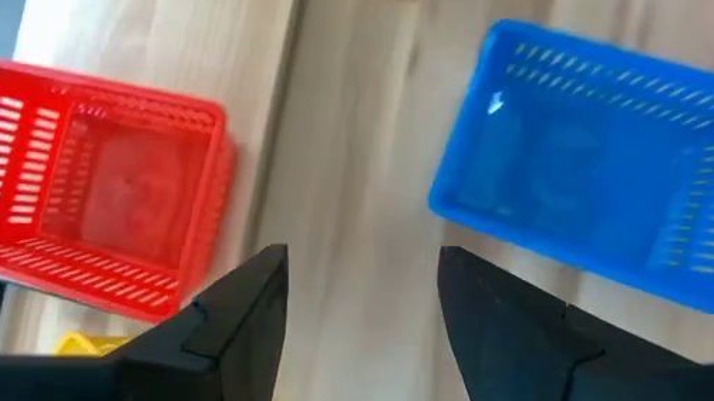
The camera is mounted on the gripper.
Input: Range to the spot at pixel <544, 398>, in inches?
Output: 2.7
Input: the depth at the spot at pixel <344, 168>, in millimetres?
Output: 321
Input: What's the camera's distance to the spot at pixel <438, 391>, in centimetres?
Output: 30.4
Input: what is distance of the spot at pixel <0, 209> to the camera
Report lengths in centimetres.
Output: 27.2
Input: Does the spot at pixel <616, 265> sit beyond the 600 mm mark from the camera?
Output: Nope.
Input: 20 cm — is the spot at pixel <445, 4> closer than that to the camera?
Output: Nope.
